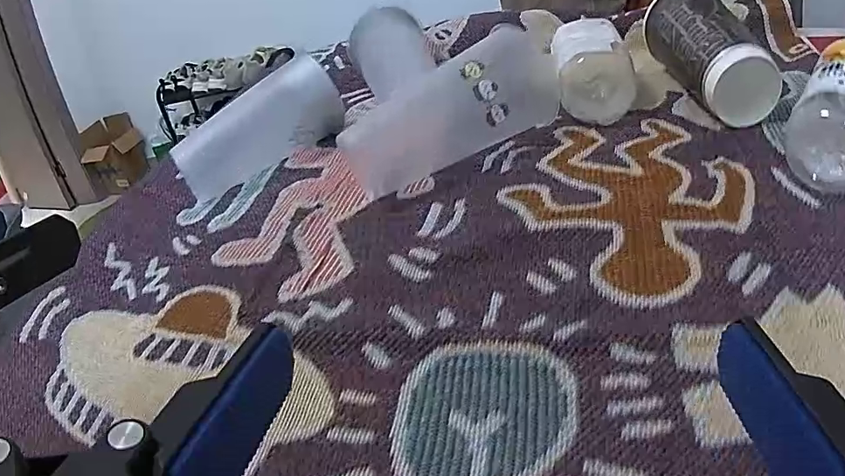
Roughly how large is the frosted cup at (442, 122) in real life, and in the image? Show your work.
True span ≈ 16.2 cm
Edge pixels: (355, 174), (551, 59)
Span in the image = √((551 - 355)² + (174 - 59)²) = 227 px
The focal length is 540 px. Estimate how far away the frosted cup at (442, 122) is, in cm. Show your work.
Distance from the camera = focal length · true span / span in the image = 540 · 16.2 / 227 = 38.5 cm
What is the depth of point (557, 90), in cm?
39.8
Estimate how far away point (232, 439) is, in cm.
8.0
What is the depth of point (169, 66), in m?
2.080
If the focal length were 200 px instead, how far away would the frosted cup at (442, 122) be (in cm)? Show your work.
Distance from the camera = focal length · true span / span in the image = 200 · 16.2 / 227 = 14.3 cm
